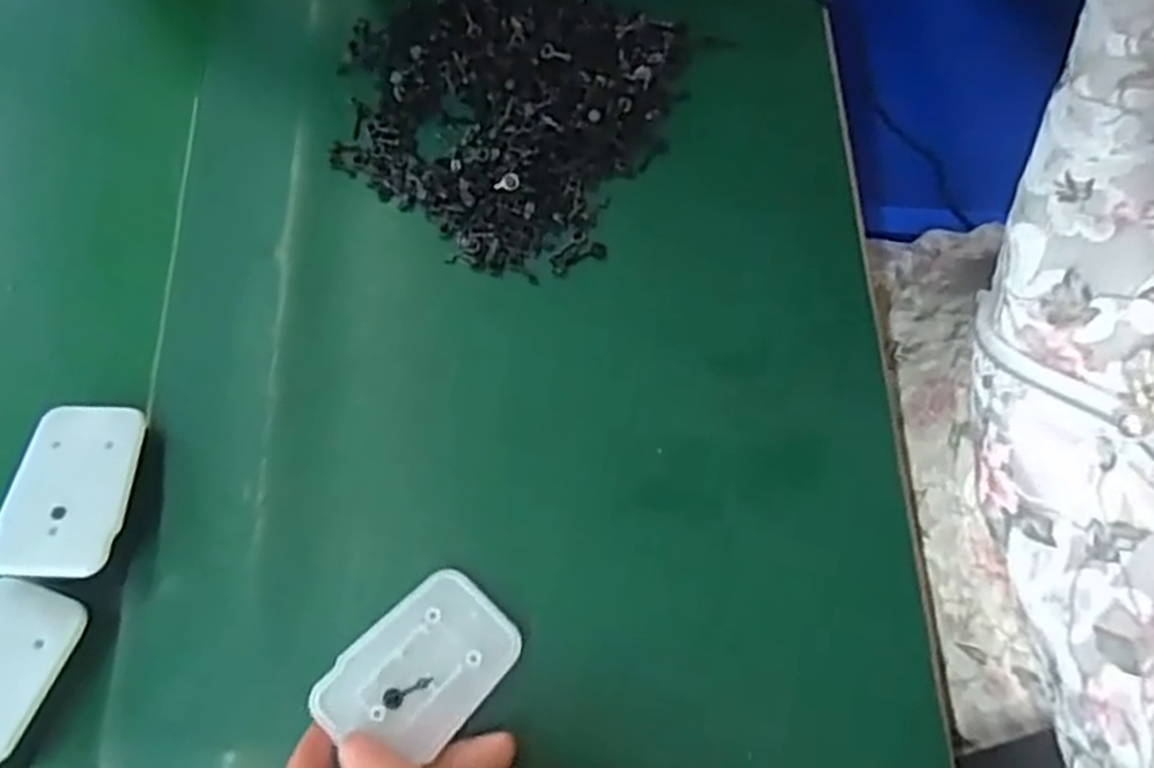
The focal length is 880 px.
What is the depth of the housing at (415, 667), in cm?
30.8
